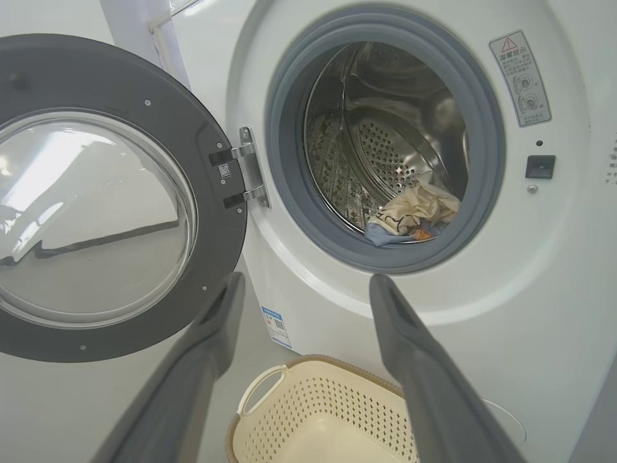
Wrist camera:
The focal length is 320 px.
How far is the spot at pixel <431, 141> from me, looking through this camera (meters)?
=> 0.704 m
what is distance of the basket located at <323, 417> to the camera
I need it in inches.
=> 23.0 in
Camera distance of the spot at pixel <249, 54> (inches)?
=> 18.2 in
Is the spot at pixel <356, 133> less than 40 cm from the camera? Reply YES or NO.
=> NO
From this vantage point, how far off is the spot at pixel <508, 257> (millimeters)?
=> 355 mm
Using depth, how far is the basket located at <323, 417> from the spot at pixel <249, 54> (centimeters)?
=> 63.4 cm
